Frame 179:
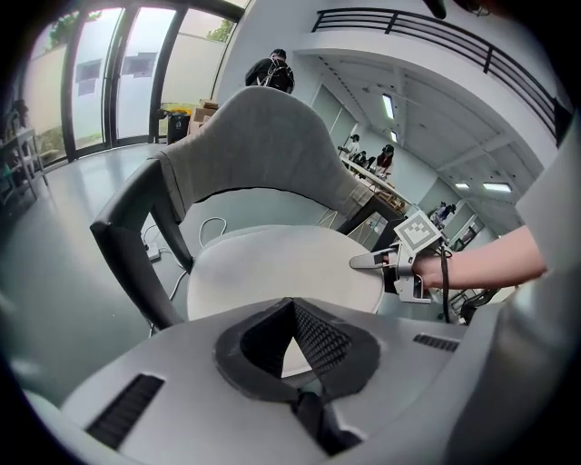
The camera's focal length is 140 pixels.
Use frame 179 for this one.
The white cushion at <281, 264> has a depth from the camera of 29.6 centimeters.
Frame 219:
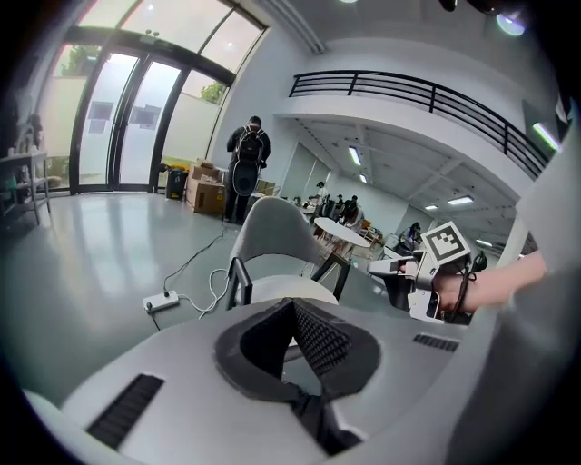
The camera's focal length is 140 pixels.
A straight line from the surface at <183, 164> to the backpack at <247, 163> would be 141.7 centimeters long.
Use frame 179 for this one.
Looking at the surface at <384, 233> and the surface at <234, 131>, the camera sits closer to the surface at <234, 131>.
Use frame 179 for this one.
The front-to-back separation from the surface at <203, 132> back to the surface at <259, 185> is 18.5 centimeters.
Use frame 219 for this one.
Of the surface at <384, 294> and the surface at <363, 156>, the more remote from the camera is the surface at <363, 156>.
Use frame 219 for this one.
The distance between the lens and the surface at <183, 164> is 205.3 centimeters.
